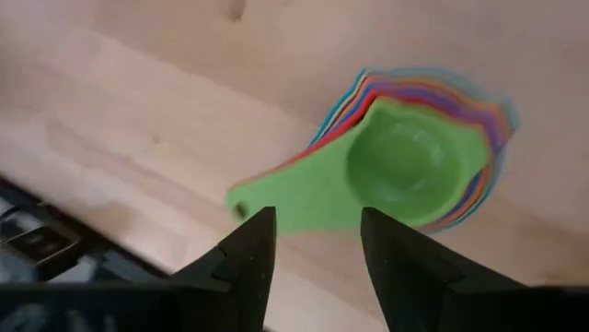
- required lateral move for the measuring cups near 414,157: right
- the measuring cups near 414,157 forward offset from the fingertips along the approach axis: 38mm
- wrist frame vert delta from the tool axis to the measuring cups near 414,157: up by 9mm
